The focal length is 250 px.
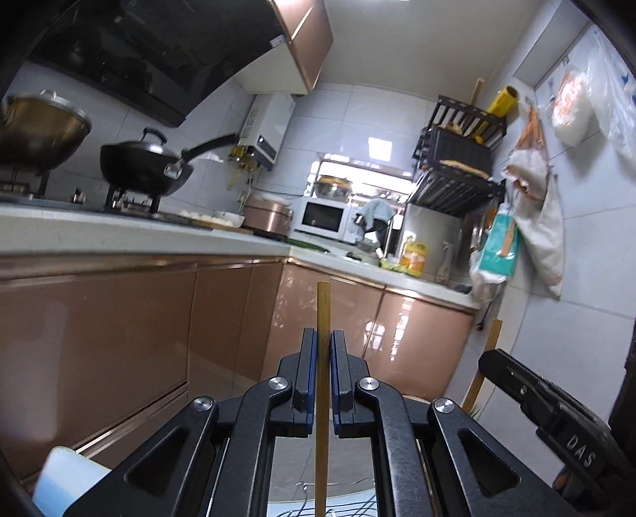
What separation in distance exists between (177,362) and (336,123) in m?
1.697

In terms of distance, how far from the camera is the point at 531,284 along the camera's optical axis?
27.53 inches

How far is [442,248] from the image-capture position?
1.395 m

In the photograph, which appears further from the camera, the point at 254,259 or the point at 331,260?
the point at 331,260

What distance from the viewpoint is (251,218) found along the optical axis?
4.464 feet

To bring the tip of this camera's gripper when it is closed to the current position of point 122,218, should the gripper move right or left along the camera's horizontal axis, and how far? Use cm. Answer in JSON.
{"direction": "left", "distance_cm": 30.6}

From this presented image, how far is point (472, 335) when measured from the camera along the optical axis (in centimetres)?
88.2

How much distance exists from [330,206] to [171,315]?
126.1cm

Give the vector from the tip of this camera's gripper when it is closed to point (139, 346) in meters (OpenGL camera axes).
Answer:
(-0.338, -0.103, -0.215)

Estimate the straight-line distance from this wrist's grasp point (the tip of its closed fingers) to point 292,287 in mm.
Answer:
944

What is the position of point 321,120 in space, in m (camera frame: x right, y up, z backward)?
(-0.007, 1.091, -1.535)

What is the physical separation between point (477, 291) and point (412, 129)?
48.61 inches

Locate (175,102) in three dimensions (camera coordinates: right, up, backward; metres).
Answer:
(-0.559, 0.640, -0.640)

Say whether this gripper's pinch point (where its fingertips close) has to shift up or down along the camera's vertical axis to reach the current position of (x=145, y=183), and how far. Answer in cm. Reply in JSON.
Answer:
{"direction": "up", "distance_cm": 26.1}

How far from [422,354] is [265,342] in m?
0.711

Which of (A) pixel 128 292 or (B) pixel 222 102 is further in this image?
(B) pixel 222 102

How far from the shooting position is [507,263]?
674mm

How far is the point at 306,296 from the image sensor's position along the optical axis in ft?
3.463

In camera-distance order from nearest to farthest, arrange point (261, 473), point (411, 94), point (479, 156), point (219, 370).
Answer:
point (261, 473)
point (219, 370)
point (479, 156)
point (411, 94)

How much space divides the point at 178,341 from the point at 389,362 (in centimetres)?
85.2

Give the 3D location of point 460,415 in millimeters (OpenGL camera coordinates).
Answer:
(42, -43, -56)

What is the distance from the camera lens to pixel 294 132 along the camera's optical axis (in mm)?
1566

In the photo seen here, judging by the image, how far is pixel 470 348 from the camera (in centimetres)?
87.2

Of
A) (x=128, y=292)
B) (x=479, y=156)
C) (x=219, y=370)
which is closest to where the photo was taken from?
(x=128, y=292)

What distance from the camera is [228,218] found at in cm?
123.7

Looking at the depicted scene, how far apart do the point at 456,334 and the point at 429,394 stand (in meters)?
0.315
